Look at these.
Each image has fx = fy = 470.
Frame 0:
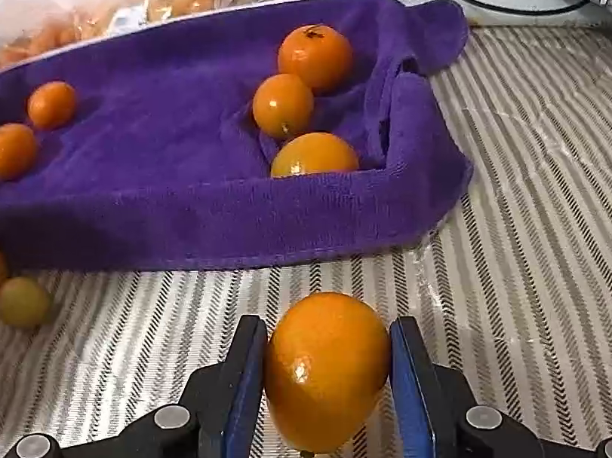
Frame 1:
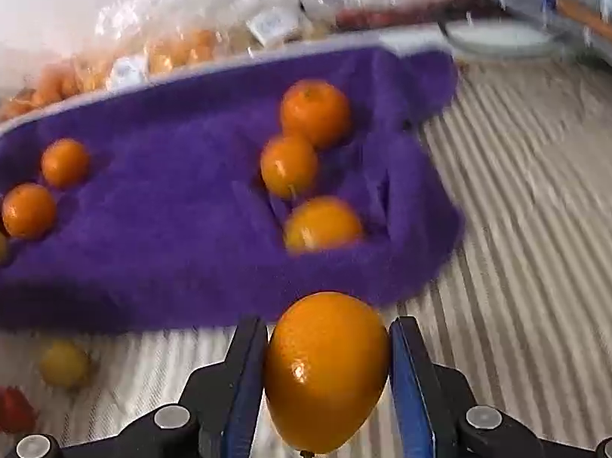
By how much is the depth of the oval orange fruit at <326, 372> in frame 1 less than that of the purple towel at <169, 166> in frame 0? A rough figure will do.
0.14 metres
